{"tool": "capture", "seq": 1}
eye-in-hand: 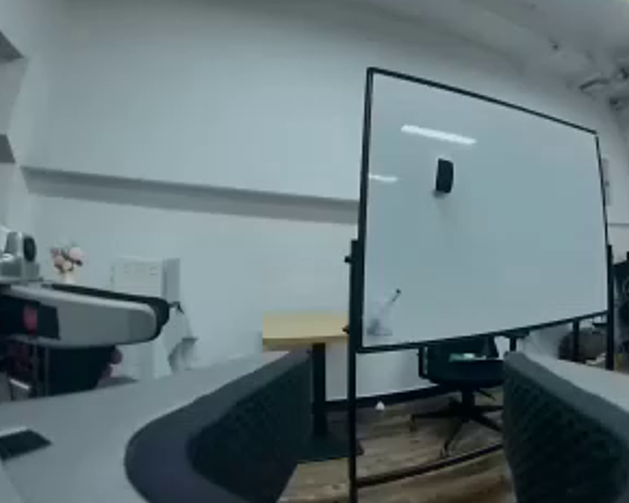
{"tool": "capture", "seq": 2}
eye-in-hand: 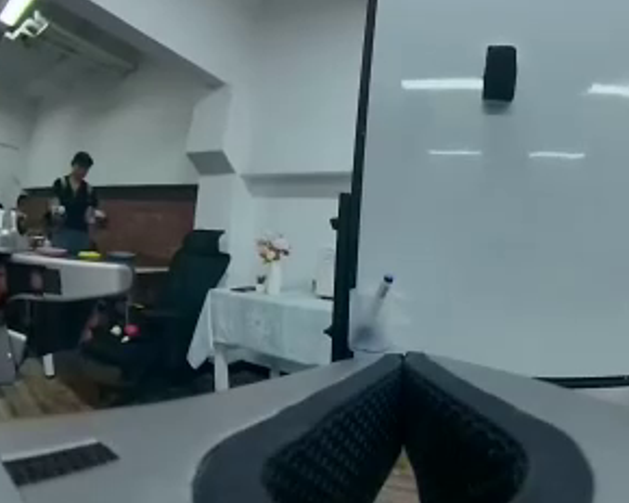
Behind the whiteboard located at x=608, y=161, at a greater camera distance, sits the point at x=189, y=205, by 2.5 m.
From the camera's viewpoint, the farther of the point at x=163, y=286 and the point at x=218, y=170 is the point at x=218, y=170.
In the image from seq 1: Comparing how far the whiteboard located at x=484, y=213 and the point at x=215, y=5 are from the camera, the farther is the point at x=215, y=5.
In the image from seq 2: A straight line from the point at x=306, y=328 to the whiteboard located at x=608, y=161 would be 1.3 m long.
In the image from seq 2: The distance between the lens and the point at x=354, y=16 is 2.0 m.
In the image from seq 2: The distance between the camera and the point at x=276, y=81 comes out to 2.4 m.
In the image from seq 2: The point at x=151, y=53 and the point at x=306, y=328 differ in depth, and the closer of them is the point at x=306, y=328.
